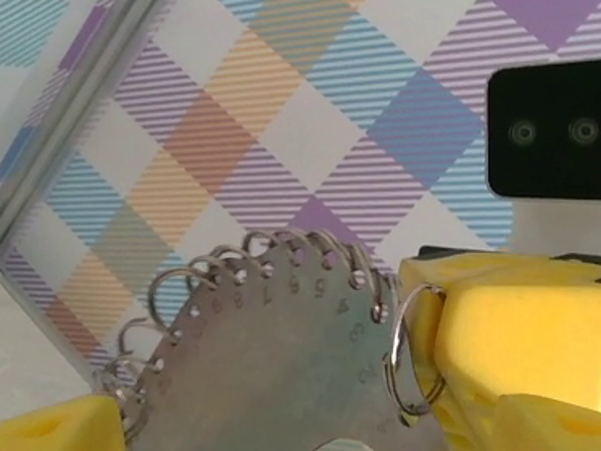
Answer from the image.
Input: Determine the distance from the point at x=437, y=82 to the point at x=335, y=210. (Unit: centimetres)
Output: 17.0
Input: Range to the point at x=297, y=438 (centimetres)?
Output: 12.3
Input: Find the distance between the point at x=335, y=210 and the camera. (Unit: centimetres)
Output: 68.2
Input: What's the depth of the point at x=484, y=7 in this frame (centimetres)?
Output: 58.5
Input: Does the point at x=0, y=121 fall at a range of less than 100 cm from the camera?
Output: yes
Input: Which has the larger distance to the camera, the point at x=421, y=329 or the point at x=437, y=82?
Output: point at x=437, y=82
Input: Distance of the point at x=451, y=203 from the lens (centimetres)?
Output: 63.4
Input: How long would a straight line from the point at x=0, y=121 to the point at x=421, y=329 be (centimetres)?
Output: 70.4
